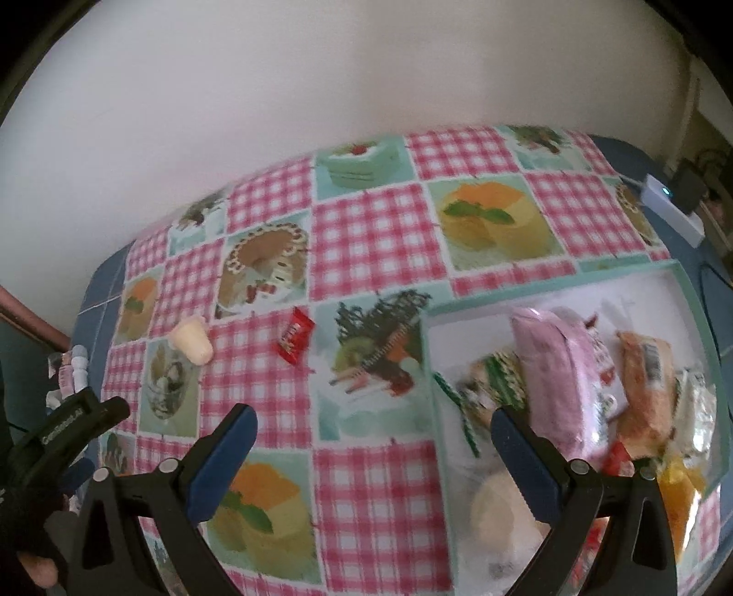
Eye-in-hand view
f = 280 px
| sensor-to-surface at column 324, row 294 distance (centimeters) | 25.0 |
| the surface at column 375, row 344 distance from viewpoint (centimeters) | 22.1 |
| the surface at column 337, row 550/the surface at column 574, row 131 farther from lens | surface at column 574, row 131 |
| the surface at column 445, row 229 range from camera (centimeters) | 25.2 |
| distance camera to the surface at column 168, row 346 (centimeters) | 27.3 |
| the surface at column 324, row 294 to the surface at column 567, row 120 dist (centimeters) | 45.7 |
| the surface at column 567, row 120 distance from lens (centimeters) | 27.3 |
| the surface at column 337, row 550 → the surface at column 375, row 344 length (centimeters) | 16.7 |
